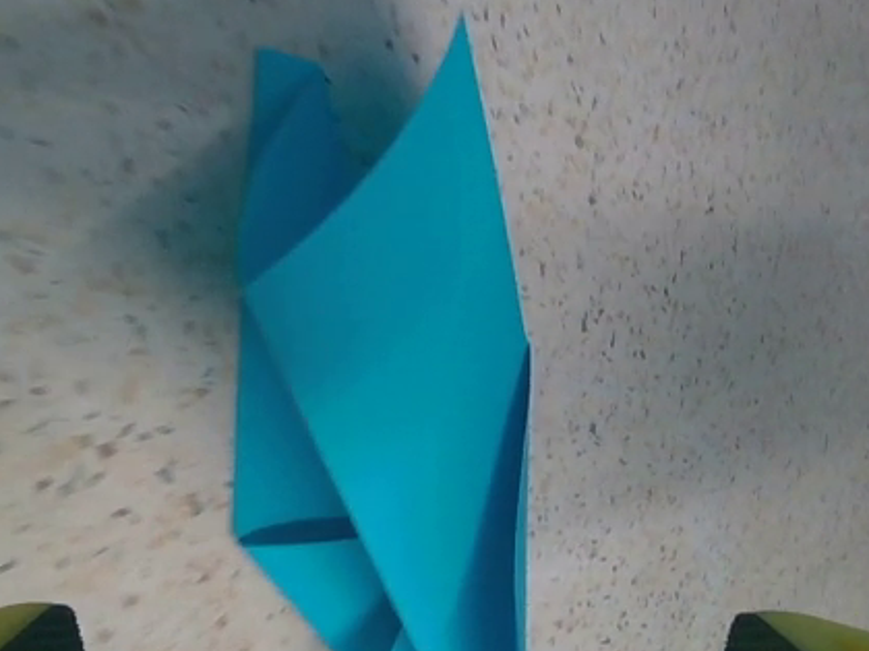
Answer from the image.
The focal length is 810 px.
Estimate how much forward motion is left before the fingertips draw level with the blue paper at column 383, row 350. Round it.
That'd be 6 centimeters.
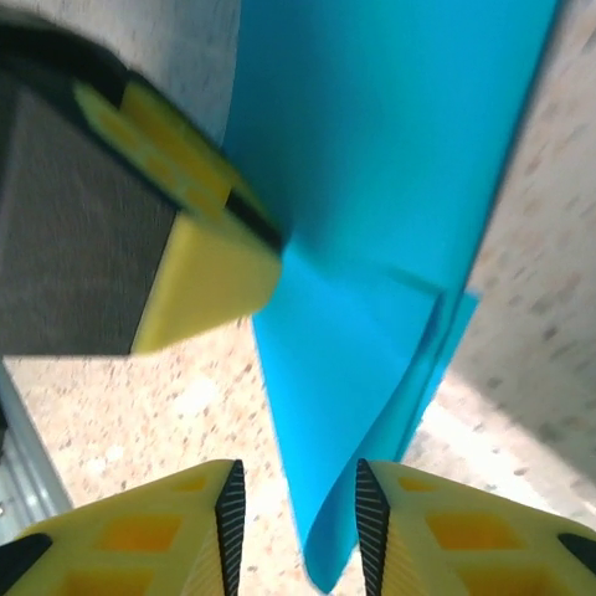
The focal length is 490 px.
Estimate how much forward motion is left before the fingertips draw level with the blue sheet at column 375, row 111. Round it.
That'd be 6 centimeters.
